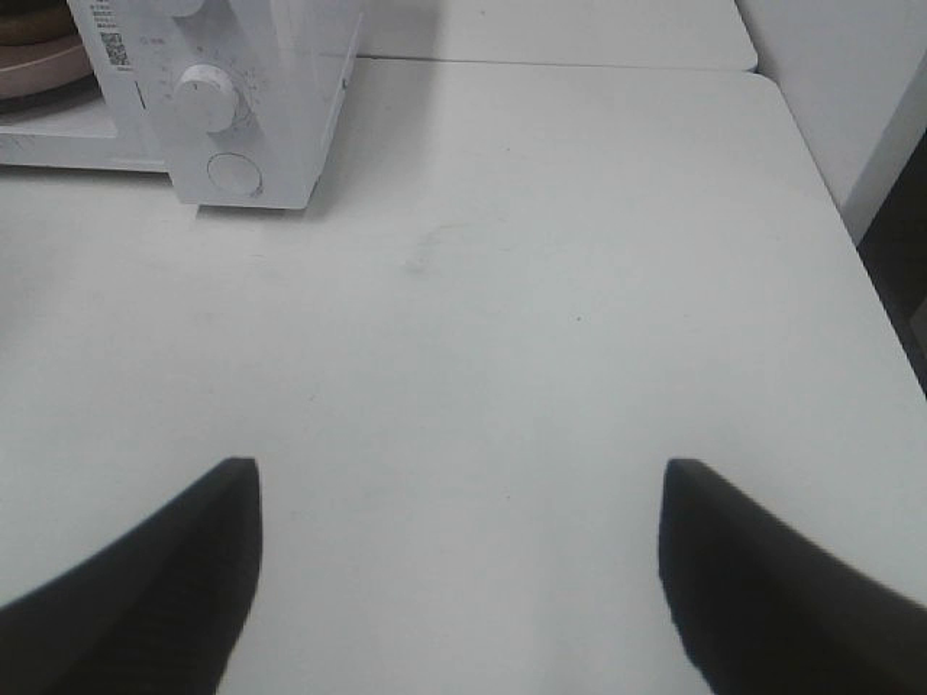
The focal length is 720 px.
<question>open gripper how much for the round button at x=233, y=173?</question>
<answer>Roughly 3.6 cm.</answer>
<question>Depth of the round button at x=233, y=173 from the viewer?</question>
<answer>Roughly 49.7 cm.</answer>
